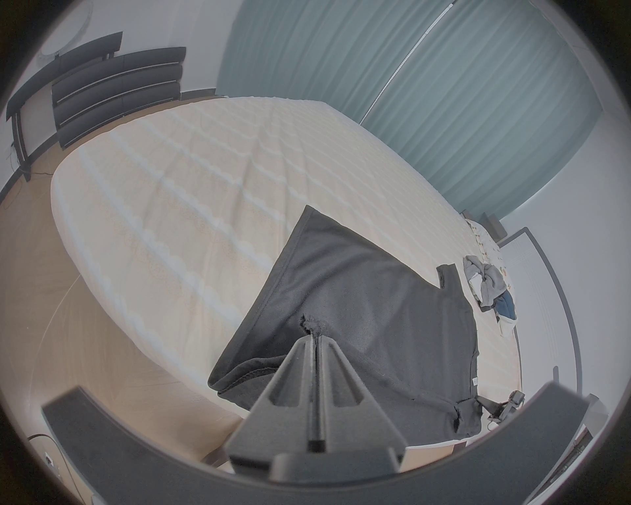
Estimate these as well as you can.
From this vantage point, how far off is the spot at <232, 324> (inches)? Use a full sentence.
Seen from the camera, the spot at <232, 324> lies at a depth of 6.3 in.
Estimate the camera's range to the spot at <419, 381>. Give it in inches. Use a full sentence.
The spot at <419, 381> lies at roughly 8.3 in from the camera.
From the camera, how far is the spot at <396, 254> (inches)? Use a full sentence.
The camera depth at the spot at <396, 254> is 14.0 in.
Give me the depth of the spot at <187, 270>. Give it in inches. Use a full sentence.
The range from the camera to the spot at <187, 270> is 6.4 in.
Not the pixel distance, the real one: how far is the spot at <232, 324> from the spot at <396, 254> (inches)? Use a full sentence.
Between the spot at <232, 324> and the spot at <396, 254>, the distance is 13.3 in.
